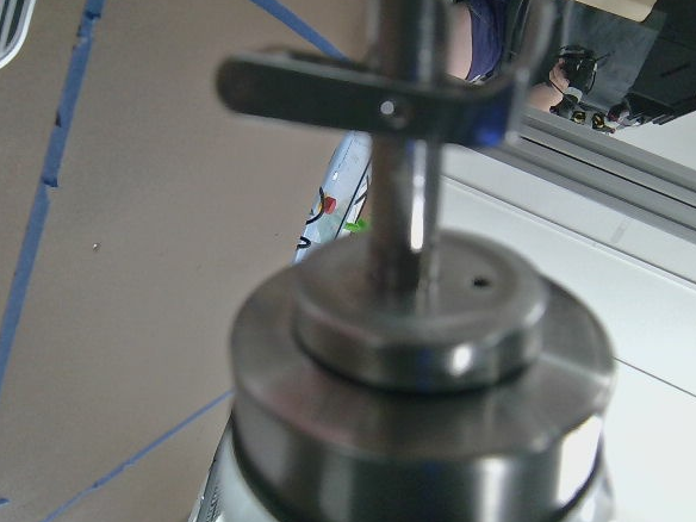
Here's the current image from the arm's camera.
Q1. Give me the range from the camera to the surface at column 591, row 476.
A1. approximately 12.2 centimeters

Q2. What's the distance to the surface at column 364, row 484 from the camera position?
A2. approximately 10.3 centimeters

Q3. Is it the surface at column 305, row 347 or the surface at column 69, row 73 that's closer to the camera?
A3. the surface at column 305, row 347

